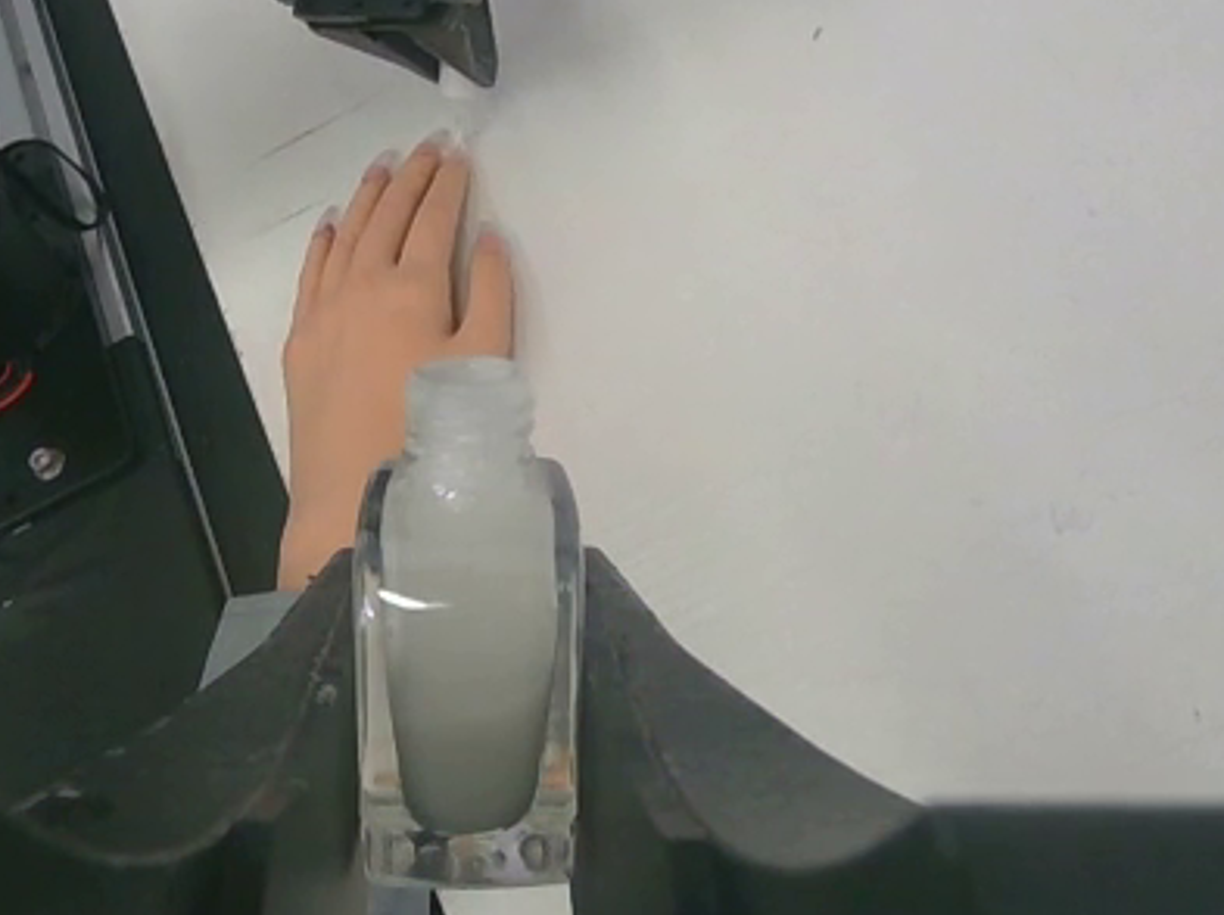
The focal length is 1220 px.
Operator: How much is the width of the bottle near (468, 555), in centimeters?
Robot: 2.1
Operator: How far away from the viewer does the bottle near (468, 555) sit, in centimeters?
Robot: 11.3
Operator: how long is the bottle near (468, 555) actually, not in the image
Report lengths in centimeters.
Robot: 4.9
